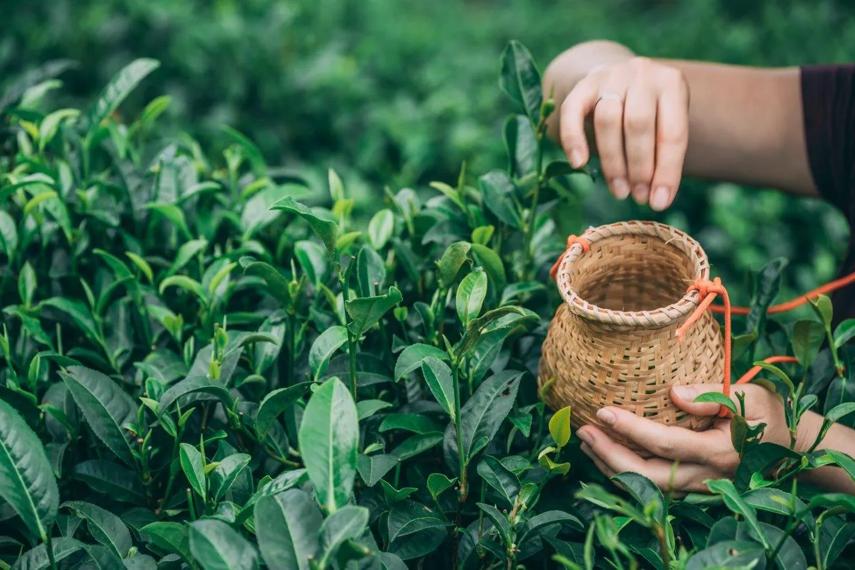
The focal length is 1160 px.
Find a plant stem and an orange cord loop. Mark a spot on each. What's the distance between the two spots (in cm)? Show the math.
Plant stem: at (534, 206), depth: about 91.8 cm
Orange cord loop: at (705, 303), depth: about 79.4 cm
Offset across the image: about 13.0 cm
Depth offset = 91.8 - 79.4 = 12.4 cm
Straight-line distance = sqrt(offset across the image^2 + depth offset^2) = sqrt(13.0^2 + 12.4^2) = 18.0 cm
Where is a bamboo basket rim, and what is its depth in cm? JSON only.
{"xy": [634, 316], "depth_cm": 77.6}
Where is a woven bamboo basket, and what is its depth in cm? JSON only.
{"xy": [630, 326], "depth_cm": 77.9}
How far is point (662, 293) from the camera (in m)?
0.897
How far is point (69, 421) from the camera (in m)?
0.857
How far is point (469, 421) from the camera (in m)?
0.817
